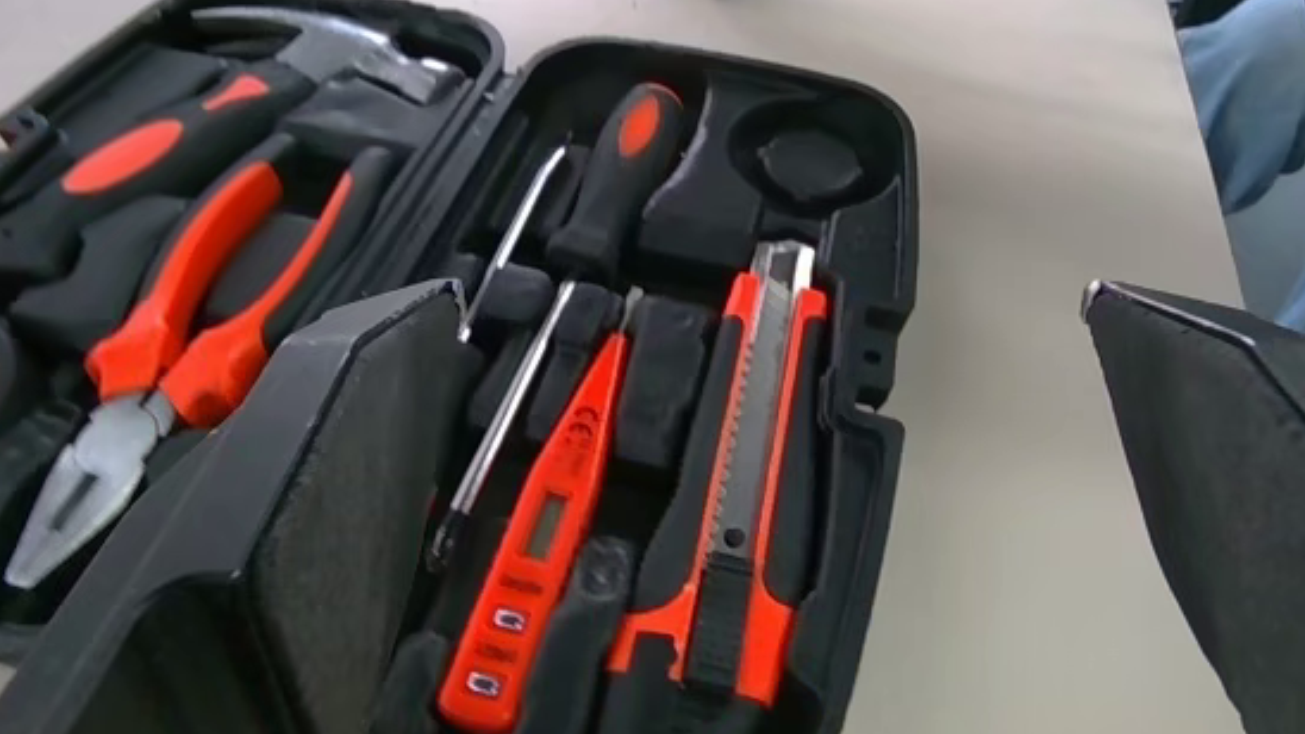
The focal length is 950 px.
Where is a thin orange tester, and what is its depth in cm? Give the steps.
Pixel: (537, 527)
Edges: (471, 729), (623, 333)
Apparent size = √((623 − 471)² + (729 − 333)²) = 424 px
Physical size ≈ 10.5 cm
Depth = focal length × physical size ÷ apparent size = 950 × 10.5 ÷ 424 = 23.5 cm
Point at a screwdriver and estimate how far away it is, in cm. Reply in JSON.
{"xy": [613, 177], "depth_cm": 29.7}
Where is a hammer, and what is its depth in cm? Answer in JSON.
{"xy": [298, 51], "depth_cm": 33.8}
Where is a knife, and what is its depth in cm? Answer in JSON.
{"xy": [737, 501], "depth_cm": 22.6}
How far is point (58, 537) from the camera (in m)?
0.21
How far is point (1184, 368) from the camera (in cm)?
8.2
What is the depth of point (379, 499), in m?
0.08
